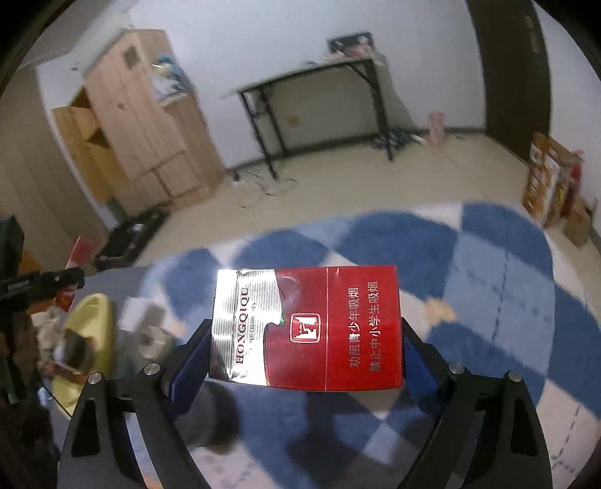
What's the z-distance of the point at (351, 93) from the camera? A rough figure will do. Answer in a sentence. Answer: The range from the camera to the point at (351, 93) is 1.5 m.
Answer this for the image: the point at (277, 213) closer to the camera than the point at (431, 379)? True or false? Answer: False
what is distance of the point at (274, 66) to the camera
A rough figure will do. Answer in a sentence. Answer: The range from the camera to the point at (274, 66) is 1.4 m.
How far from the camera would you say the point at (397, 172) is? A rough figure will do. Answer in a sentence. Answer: Along the camera's viewing axis, the point at (397, 172) is 1.3 m out.
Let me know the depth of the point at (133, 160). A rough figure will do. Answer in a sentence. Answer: The point at (133, 160) sits 1.5 m from the camera.
